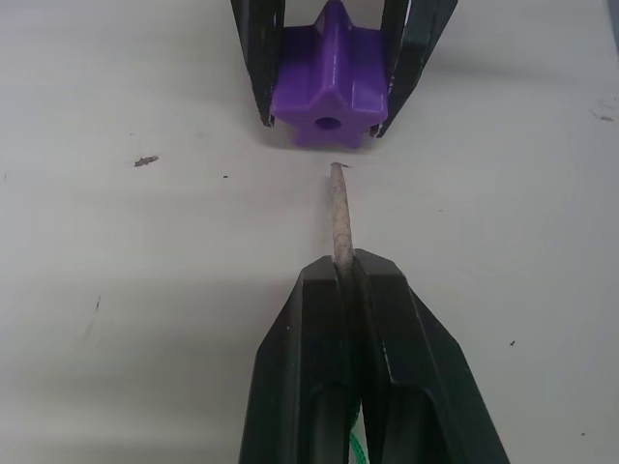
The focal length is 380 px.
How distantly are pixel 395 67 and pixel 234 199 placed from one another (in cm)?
5.9

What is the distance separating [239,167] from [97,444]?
0.083 meters

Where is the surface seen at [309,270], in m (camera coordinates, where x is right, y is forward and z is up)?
(0.000, 0.086, -0.009)

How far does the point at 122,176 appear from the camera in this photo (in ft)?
0.388

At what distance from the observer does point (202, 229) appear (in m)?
0.113

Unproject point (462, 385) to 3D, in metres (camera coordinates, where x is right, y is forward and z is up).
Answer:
(0.024, 0.060, -0.025)

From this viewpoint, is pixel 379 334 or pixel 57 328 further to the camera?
pixel 57 328

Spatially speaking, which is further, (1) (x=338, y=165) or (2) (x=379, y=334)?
(1) (x=338, y=165)

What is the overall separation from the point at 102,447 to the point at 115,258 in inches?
1.90

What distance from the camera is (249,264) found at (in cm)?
10.9

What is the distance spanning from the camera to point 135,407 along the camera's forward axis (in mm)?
96

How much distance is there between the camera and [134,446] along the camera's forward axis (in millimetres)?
93

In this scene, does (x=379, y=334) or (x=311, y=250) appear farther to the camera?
(x=311, y=250)

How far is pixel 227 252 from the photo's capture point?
0.110 metres

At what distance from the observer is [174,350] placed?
0.101 meters

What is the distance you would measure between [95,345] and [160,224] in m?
0.037

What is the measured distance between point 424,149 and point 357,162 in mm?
23

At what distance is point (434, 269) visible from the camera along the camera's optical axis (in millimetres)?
111

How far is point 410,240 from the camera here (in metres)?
0.114

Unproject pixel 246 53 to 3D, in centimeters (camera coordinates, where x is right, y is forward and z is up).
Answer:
(-1.7, 10.2, 4.8)

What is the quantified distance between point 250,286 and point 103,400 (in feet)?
0.154
